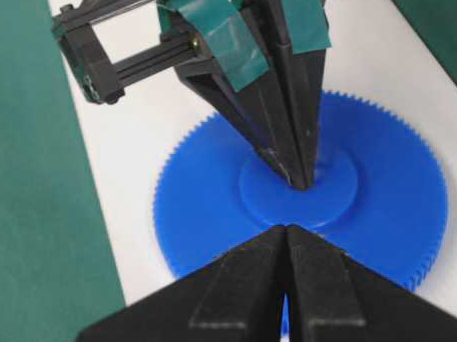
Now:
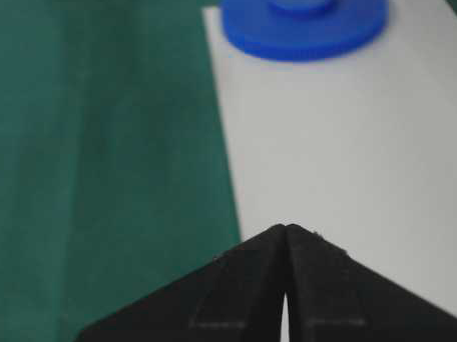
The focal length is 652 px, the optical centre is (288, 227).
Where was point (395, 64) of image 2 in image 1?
out of view
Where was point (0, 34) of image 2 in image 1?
out of view
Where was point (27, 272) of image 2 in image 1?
out of view
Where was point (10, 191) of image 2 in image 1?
out of view
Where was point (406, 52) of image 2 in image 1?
out of view
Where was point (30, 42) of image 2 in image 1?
out of view
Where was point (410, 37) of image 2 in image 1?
out of view
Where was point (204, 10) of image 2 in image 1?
out of view
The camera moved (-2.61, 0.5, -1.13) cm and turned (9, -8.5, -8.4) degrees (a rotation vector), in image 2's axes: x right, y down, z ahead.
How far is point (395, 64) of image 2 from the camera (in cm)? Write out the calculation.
In image 1: out of view, so can't triangulate
Depth ≈ 52.0 cm
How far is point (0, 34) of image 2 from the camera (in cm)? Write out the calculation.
In image 1: out of view, so can't triangulate
Depth ≈ 62.1 cm
